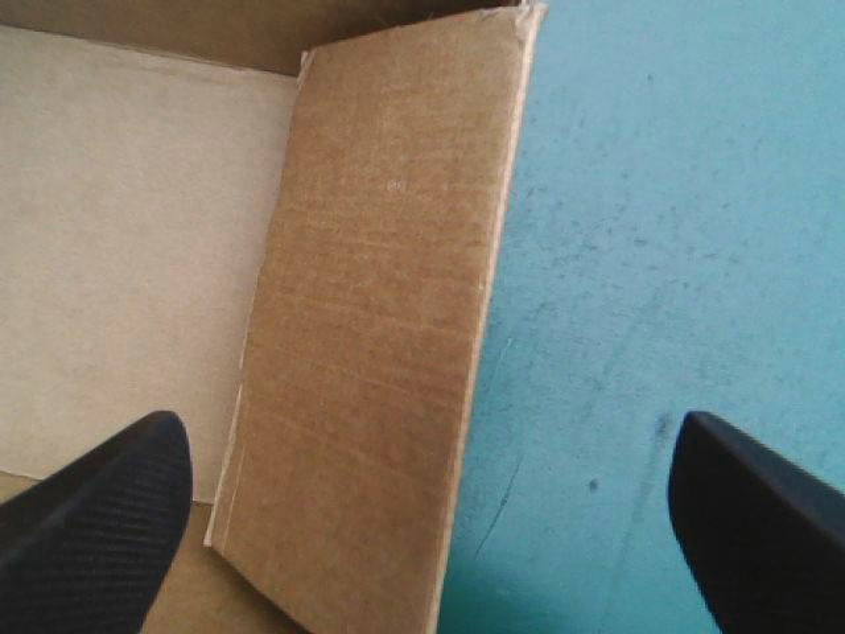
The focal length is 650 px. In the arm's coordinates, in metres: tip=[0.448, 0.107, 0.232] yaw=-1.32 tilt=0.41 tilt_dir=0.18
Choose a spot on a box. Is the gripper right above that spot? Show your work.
Box: at (148, 144)
Where the gripper would land: (422, 431)
Gap right in the image ≈ -0.109 m
Gap up in the image ≈ 0.094 m
Image right, in the arm's axes = (cos(yaw), sin(yaw)) = (cos(-1.32), sin(-1.32)) = (0.248, -0.969)
Image up, in the arm's axes = (-sin(yaw), cos(yaw)) = (0.969, 0.248)
Move = gap right × image right + gap up × image up = -0.109 × (0.248, -0.969) + 0.094 × (0.969, 0.248) = (0.064, 0.129) m
Target = tip + move = (0.448, 0.107) + (0.064, 0.129) = (0.512, 0.236) m
Distance to move = √(0.064² + 0.129²) = 0.144 m
Lined up (within 0.02 m)? 0.144 ≥ 0.02, so no
